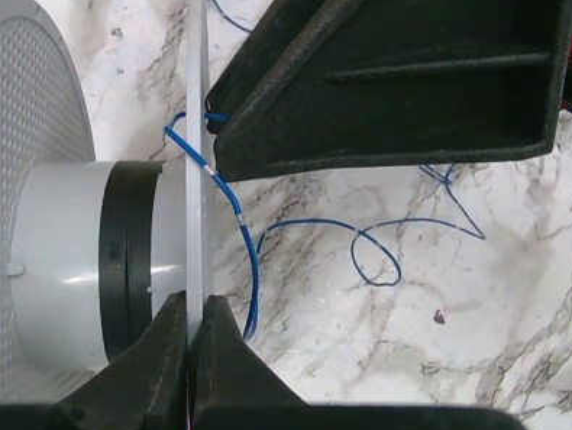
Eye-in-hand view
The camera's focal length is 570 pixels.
Along the viewing direction, how far away is the spot at pixel <468, 110>? Give it in mm. Answer in JSON.
=> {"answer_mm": 147}
If you measured straight from the spot at pixel <238, 103> to the spot at pixel <484, 259> with a ruler, what would you get? Give it in mm. Answer in JSON.
=> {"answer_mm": 273}
Judging from the image, how far is the spot at pixel <261, 70> from the spot at pixel <180, 49>? Give it in mm. Answer in JSON.
=> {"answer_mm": 217}
Depth reading at the spot at pixel <180, 49>? Give it in mm. Answer in JSON.
=> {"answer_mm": 364}
